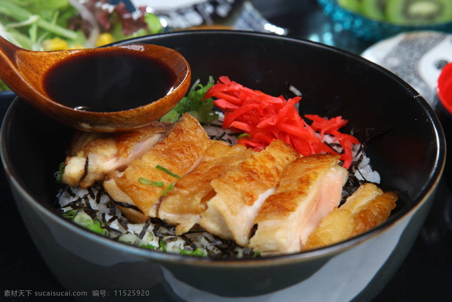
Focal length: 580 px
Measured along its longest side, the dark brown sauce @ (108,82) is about 5cm.
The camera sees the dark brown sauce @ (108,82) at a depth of 22cm.
